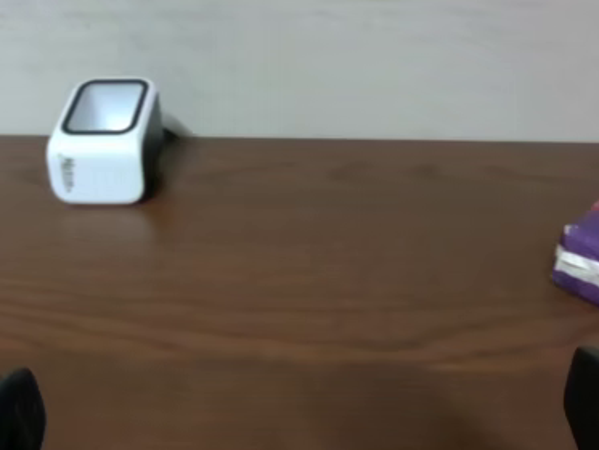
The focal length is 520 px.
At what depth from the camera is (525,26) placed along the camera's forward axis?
1.690ft

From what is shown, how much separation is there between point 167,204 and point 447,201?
0.259 metres

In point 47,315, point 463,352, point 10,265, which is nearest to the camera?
point 463,352

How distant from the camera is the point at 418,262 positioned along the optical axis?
40.5 centimetres

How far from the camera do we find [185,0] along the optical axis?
530mm

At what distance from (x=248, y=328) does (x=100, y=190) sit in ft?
0.704

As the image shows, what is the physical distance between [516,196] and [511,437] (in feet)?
0.887

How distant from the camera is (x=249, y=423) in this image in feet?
0.931

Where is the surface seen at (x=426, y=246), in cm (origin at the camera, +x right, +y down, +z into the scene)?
(10.2, 1.7, 42.1)

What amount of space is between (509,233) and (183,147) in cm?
35.9

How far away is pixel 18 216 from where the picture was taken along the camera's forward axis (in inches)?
18.50

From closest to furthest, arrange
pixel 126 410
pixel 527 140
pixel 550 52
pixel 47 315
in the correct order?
pixel 126 410 < pixel 47 315 < pixel 550 52 < pixel 527 140

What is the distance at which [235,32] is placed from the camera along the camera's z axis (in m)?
0.544

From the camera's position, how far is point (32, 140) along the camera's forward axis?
2.012ft

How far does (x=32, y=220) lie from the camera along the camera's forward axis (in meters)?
0.462

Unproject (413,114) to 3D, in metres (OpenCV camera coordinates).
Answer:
(0.126, -0.122, 0.576)

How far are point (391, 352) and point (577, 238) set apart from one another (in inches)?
5.90

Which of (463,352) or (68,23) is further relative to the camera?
(68,23)

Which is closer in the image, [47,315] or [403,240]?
[47,315]

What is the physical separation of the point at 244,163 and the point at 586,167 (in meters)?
0.356

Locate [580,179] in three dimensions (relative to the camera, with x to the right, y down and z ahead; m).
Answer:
(0.279, -0.046, 0.519)

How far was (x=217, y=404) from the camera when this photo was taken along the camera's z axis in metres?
0.295

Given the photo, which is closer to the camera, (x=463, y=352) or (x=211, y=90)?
(x=463, y=352)
